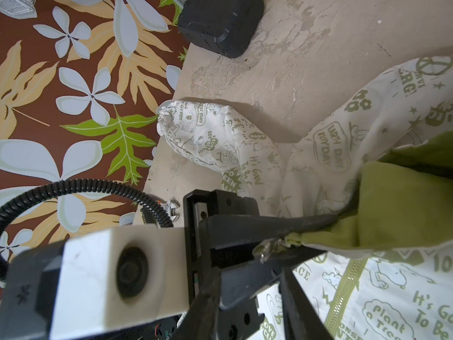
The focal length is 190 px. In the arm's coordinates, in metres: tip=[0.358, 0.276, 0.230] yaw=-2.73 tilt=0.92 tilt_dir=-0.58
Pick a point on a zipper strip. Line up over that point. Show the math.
Zipper strip: pixel (348, 279)
Going straight down, the gripper lands at: (268, 271)
Gap right in the picture ~ 0.009 m
Gap up in the picture ~ -0.038 m
Picture right, in the arm's axes = (cos(yaw), sin(yaw)) = (cos(-2.73), sin(-2.73)) = (-0.916, -0.400)
Picture up, in the arm's axes = (-sin(yaw), cos(yaw)) = (0.400, -0.916)
Move = gap right * picture right + gap up * picture up = 0.009 * (-0.916, -0.400) + (-0.038) * (0.400, -0.916) = (-0.023, 0.031) m
Target = tip + move = (0.358, 0.276) + (-0.023, 0.031) = (0.335, 0.307) m
Distance to move = sqrt((-0.023)**2 + 0.031**2) = 0.039 m
Lined up before moving (within 0.02 m)? 0.039 >= 0.02, so no
